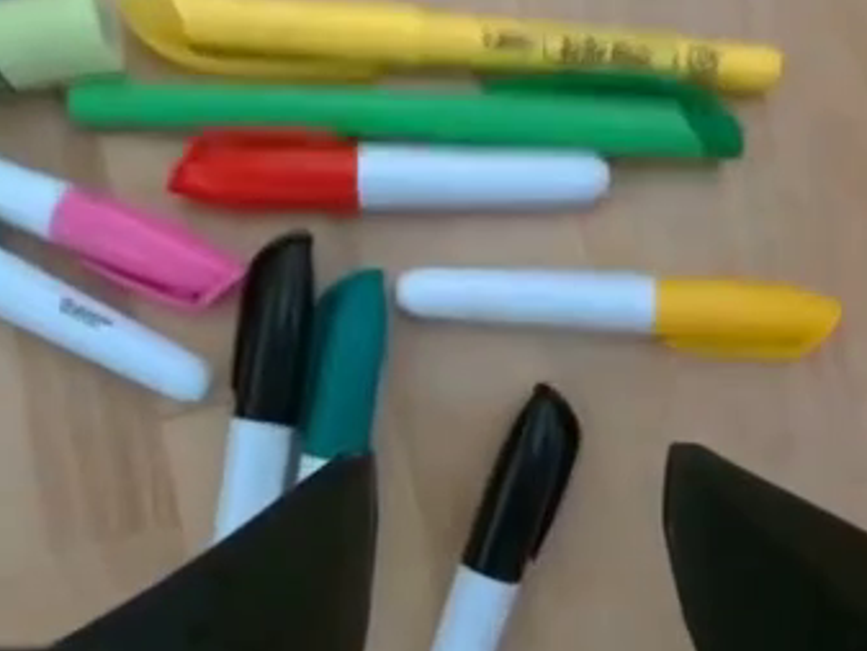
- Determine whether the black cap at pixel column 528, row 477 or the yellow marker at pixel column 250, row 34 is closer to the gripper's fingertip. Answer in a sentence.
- The black cap is the closer one.
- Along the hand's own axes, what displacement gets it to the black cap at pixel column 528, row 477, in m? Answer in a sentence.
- Move the gripper 0.008 m right, 0.025 m down and 0.043 m forward.
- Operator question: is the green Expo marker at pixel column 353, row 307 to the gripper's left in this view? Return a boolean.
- True
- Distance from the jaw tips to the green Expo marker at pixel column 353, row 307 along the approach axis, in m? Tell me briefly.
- 0.058 m forward.
